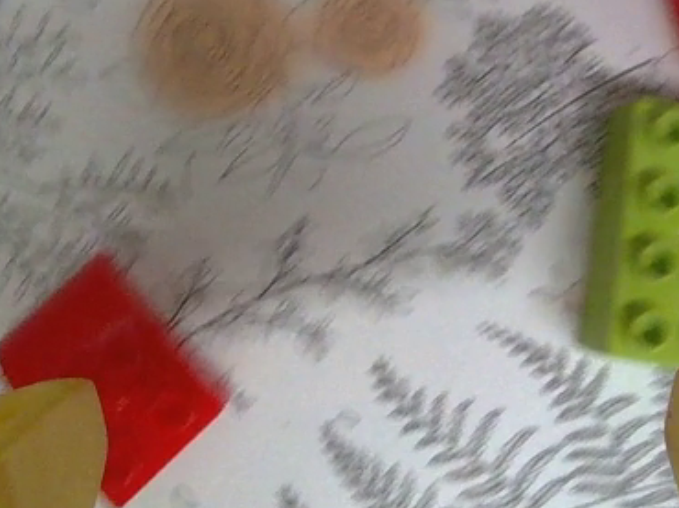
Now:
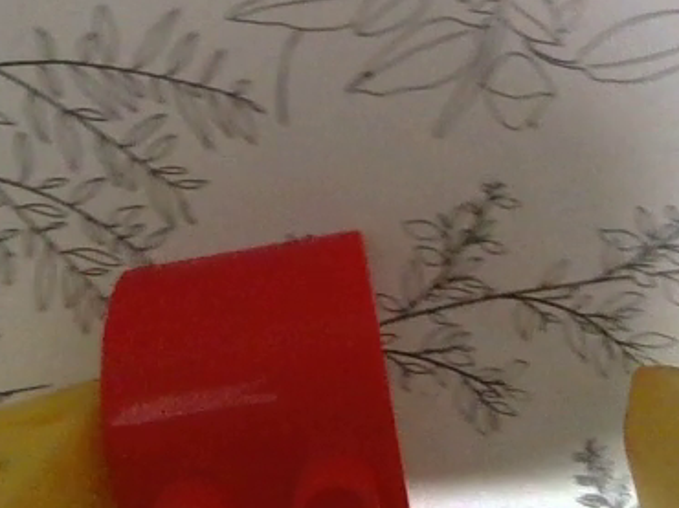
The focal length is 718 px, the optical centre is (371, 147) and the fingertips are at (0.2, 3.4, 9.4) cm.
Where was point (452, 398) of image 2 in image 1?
[293, 344]
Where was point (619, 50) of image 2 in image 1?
[356, 143]
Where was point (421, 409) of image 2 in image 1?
[276, 353]
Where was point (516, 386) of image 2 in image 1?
[330, 330]
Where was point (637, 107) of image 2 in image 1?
[371, 170]
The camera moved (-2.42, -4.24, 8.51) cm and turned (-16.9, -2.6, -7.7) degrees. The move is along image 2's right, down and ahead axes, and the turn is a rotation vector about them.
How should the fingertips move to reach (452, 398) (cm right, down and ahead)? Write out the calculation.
In image 1: (293, 344)
Lens distortion: small
With the camera's turn undone = (293, 344) rotated by (16.9, 2.6, 7.7) degrees = (317, 118)
Parallax in y = 118 - 398 = -280 px
Pixels from centre = 118 - 147 = -29 px
Depth = (focal length * move down - pixels from centre * move ahead) / parallax = (718 * (-4.24) - (-29) * 8.51) / (-280) = (-3044.32 - (-246.79)) / (-280) = -2797.53 / (-280) = 10.0 cm
Right of the camera = (x - centre x) * depth / focal length = (452 - 371) * 10.0 / 718 = 1.1 cm
Down from the camera = (y - centre y) * depth / focal length = (398 - 147) * 10.0 / 718 = 3.5 cm
Offset = (right, down, depth) - fingertips = (1.1, 3.5, 10.0) - (0.2, 3.4, 9.4) = (0.9, 0.1, 0.6) cm
Between the fingers? maybe
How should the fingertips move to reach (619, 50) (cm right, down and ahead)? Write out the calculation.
In image 1: (356, 143)
Lens distortion: small
With the camera's turn undone = (356, 143) rotated by (16.9, 2.6, 7.7) degrees = (404, -75)
Parallax in x = 404 - 619 = -215 px
Pixels from centre = 404 - 371 = 33 px
Depth = (focal length * move right - pixels from centre * move ahead) / parallax = (718 * (-2.42) - 33 * 8.51) / (-215) = (-1737.56 - 280.83) / (-215) = -2018.39 / (-215) = 9.4 cm
Right of the camera = (x - centre x) * depth / focal length = (619 - 371) * 9.4 / 718 = 3.2 cm
Down from the camera = (y - centre y) * depth / focal length = (50 - 147) * 9.4 / 718 = -1.3 cm
Offset = (right, down, depth) - fingertips = (3.2, -1.3, 9.4) - (0.2, 3.4, 9.4) = (3.0, -4.7, 0.0) cm
Between the fingers? no
